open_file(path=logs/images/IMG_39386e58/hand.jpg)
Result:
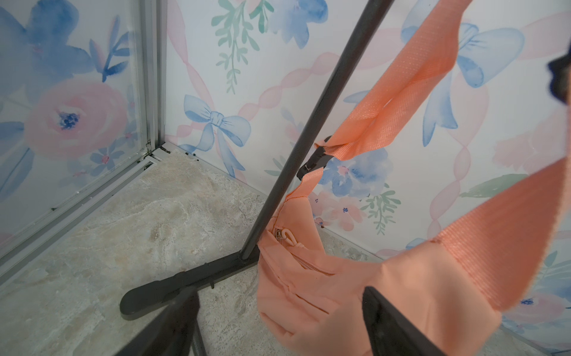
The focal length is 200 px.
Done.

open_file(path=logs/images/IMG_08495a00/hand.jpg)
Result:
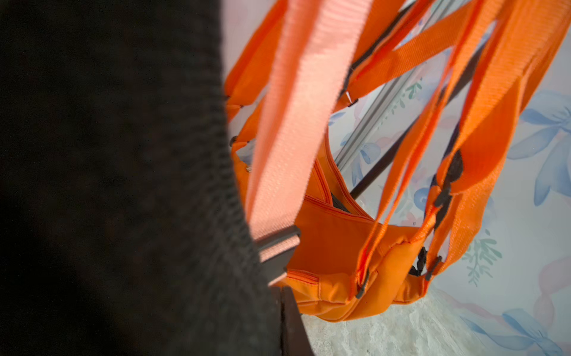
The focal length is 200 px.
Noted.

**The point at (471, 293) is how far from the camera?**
49.2 cm

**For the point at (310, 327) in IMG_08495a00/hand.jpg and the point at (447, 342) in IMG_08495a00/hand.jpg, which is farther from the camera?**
The point at (447, 342) in IMG_08495a00/hand.jpg

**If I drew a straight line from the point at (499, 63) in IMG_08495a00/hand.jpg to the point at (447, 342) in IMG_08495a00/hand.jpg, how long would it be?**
55.1 cm

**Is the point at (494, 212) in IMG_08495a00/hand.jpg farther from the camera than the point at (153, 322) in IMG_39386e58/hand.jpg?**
Yes

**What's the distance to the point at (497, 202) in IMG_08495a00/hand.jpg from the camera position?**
41.9 cm

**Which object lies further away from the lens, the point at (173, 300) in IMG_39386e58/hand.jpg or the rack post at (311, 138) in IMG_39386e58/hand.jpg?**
The rack post at (311, 138) in IMG_39386e58/hand.jpg

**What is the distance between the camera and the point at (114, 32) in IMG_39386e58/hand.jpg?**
28.1 cm

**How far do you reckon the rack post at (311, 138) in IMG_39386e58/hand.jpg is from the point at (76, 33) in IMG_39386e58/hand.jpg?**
31.2 cm

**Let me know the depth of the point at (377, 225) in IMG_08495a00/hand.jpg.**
15.9 cm

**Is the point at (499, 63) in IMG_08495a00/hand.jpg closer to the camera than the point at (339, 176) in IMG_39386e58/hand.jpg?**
Yes

